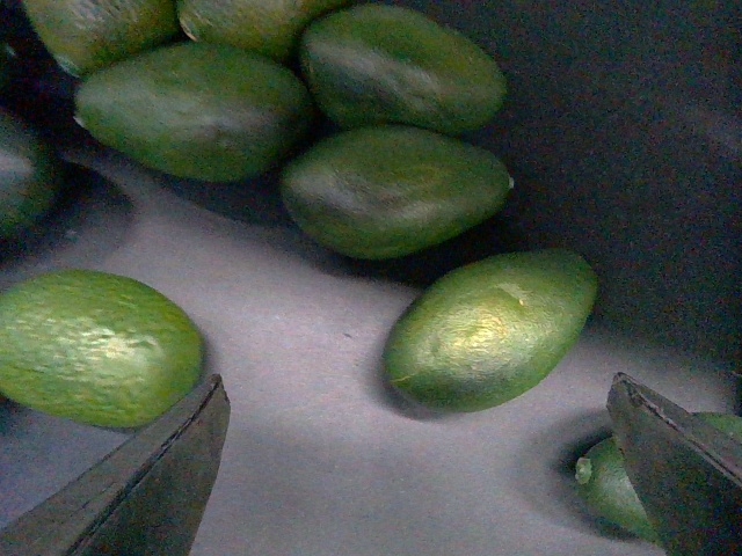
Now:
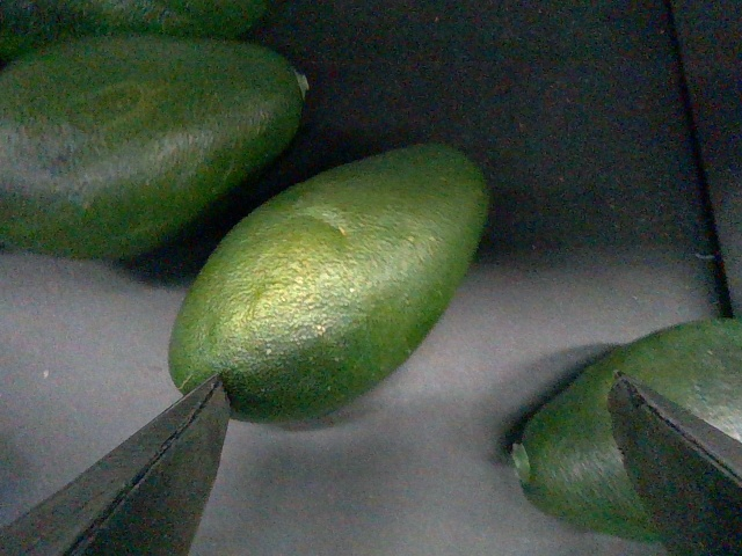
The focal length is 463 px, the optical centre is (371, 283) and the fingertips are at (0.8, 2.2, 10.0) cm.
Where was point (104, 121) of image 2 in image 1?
[412, 184]
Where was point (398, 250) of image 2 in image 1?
[553, 320]
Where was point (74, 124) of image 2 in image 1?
[397, 183]
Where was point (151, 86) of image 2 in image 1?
[440, 169]
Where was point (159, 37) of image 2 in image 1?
[440, 136]
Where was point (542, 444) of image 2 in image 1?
[605, 458]
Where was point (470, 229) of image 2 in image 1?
[587, 314]
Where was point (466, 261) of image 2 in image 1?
[581, 331]
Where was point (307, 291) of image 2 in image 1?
[502, 336]
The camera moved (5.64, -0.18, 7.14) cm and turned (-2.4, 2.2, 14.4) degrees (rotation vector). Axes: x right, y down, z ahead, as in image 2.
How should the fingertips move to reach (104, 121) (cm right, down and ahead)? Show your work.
Same point in image 1: (412, 184)
Lens distortion: small
Without the rotation = (412, 184) rotated by (2.4, -2.2, -14.4) degrees = (366, 159)
Shift in x = 366 - 104 = 262 px
Pixels from centre = 366 - 371 = -5 px
Depth = (focal length · move right - pixels from centre · move ahead) / shift = (463 · 5.64 - (-5) · 7.14) / 262 = (2611.32 - (-35.7)) / 262 = 2647.02 / 262 = 10.1 cm
Right of the camera = (x - centre x) · depth / focal length = (104 - 371) · 10.1 / 463 = -5.8 cm
Down from the camera = (y - centre y) · depth / focal length = (121 - 283) · 10.1 / 463 = -3.5 cm
From the fingertips = (right, down, depth) - fingertips = (-5.8, -3.5, 10.1) - (0.8, 2.2, 10.0) = (-6.6, -5.7, 0.1) cm
Between the fingers? no
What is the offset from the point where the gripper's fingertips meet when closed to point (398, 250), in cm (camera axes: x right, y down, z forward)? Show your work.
Same point in image 1: (553, 320)
Lens distortion: small
Without the rotation = (553, 320) rotated by (2.4, -2.2, -14.4) degrees = (534, 257)
Shift in x = 534 - 398 = 136 px
Pixels from centre = 534 - 371 = 163 px
Depth = (focal length · move right - pixels from centre · move ahead) / shift = (463 · 5.64 - 163 · 7.14) / 136 = (2611.32 - 1163.82) / 136 = 1447.5 / 136 = 10.6 cm
Right of the camera = (x - centre x) · depth / focal length = (398 - 371) · 10.6 / 463 = 0.6 cm
Down from the camera = (y - centre y) · depth / focal length = (250 - 283) · 10.6 / 463 = -0.8 cm
From the fingertips = (right, down, depth) - fingertips = (0.6, -0.8, 10.6) - (0.8, 2.2, 10.0) = (-0.2, -3.0, 0.6) cm
Between the fingers? no
